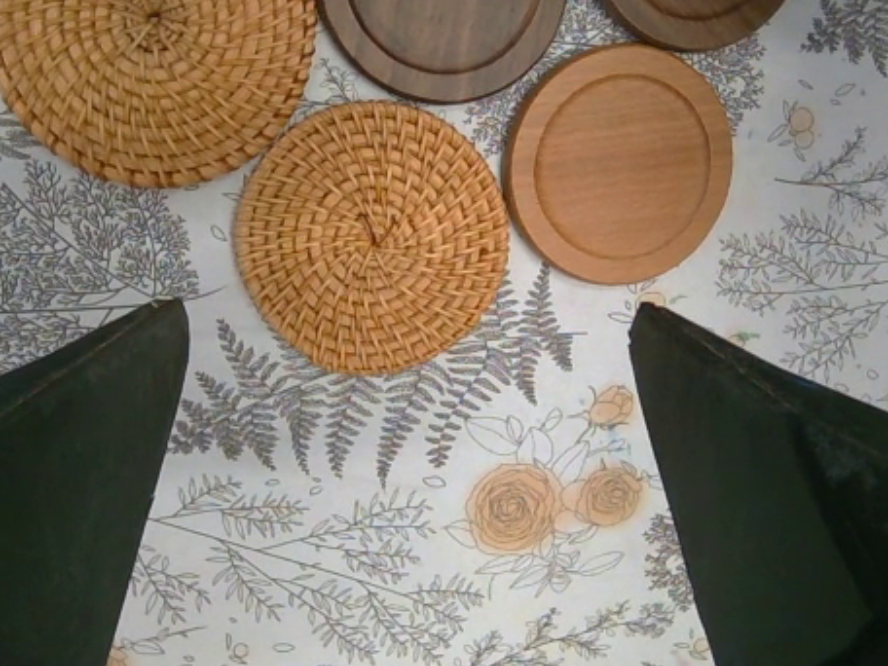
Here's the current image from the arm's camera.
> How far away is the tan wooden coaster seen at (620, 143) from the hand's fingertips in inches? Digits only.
6.4
